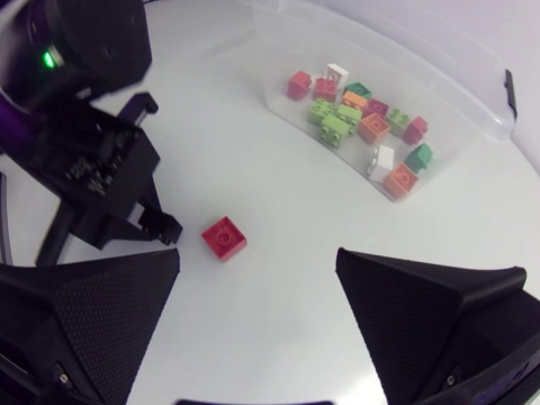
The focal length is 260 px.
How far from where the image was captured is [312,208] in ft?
0.922

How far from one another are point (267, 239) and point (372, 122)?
6.23 inches

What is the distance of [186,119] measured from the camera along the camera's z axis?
33.6 centimetres

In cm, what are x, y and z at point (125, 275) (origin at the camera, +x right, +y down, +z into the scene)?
(-4.1, 2.1, 6.2)

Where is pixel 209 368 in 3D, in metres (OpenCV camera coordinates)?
(-0.056, 0.160, 0.203)

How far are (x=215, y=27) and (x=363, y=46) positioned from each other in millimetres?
465

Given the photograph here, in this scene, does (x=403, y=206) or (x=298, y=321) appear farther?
(x=403, y=206)

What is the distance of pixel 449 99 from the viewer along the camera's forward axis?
0.134 meters

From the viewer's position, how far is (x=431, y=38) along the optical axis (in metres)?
0.408

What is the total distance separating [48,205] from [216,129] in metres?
0.276

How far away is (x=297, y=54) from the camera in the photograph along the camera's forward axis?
22.5 centimetres

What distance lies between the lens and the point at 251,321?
0.226 m

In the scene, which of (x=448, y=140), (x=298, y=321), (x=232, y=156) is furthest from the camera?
(x=232, y=156)

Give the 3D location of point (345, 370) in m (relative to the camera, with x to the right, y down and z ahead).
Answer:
(0.075, 0.165, 0.204)

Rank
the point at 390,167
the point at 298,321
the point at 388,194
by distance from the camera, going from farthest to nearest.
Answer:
the point at 388,194 → the point at 390,167 → the point at 298,321

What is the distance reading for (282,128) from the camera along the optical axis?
1.086 feet

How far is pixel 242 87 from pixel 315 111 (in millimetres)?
150

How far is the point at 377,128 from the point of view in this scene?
0.737 feet

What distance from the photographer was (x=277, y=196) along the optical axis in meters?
0.286

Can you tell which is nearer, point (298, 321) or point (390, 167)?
point (298, 321)

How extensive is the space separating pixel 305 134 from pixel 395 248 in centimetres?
18.3

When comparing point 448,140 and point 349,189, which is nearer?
point 448,140

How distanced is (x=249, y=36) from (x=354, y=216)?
0.424m
